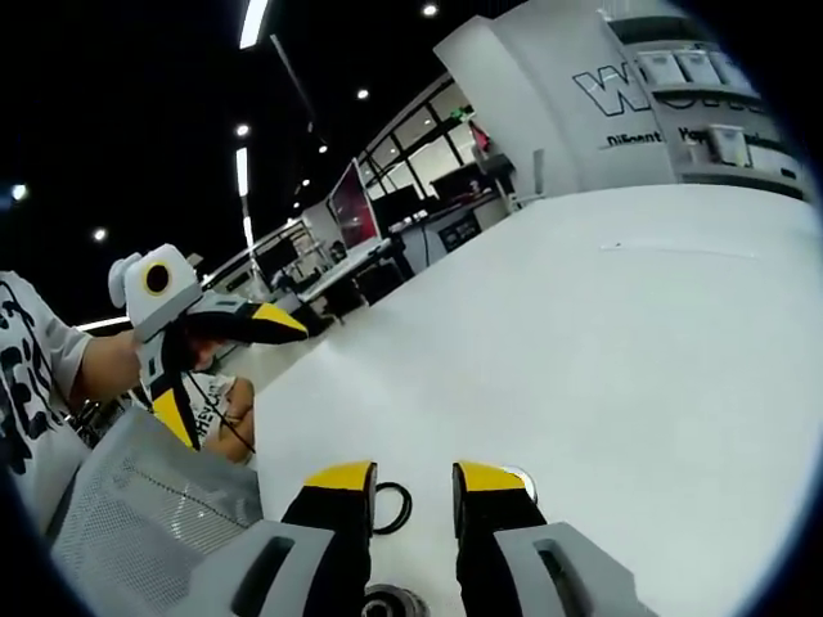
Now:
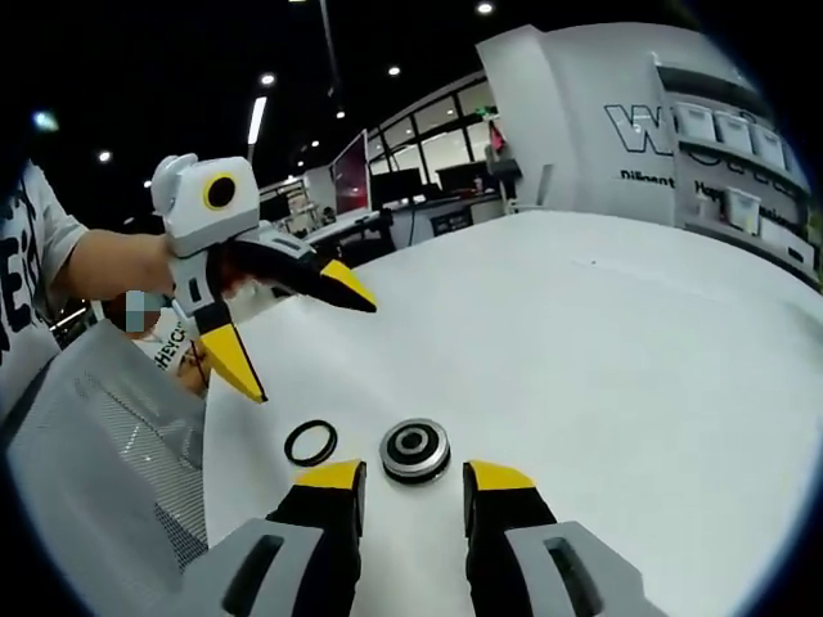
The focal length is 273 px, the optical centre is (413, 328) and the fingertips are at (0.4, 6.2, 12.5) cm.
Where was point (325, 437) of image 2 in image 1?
[400, 498]
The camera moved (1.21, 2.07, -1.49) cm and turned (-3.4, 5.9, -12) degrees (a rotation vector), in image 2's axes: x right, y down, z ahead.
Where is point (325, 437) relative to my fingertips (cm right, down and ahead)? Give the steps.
Same point in image 1: (400, 498)
Lens distortion: too large to triangulate
Depth ≈ 19.3 cm
Right of the camera ≈ -6.9 cm
Down from the camera ≈ 8.5 cm
Offset = (right, down, depth) − fingertips = (-6.9, 8.5, 19.3) − (0.4, 6.2, 12.5) = (-7.3, 2.3, 6.8) cm
Between the fingers? no
